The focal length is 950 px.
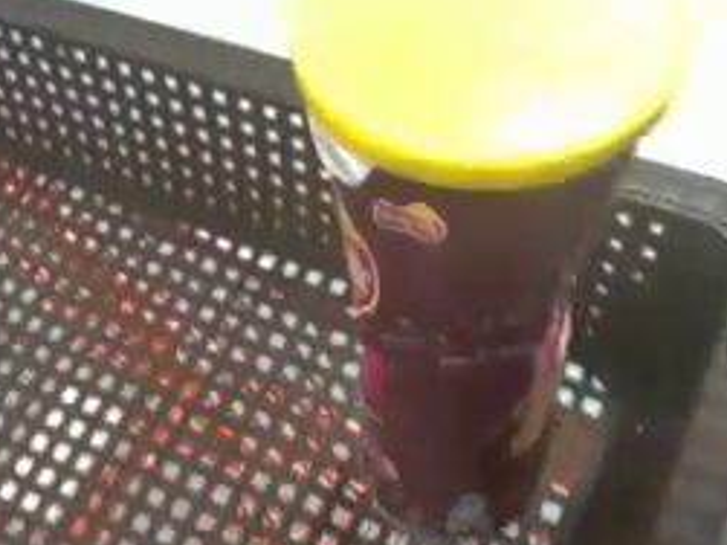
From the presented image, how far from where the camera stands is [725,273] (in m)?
0.302

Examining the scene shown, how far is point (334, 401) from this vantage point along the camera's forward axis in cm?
36.1

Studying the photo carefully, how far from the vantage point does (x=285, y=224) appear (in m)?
0.386

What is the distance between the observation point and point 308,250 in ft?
1.274
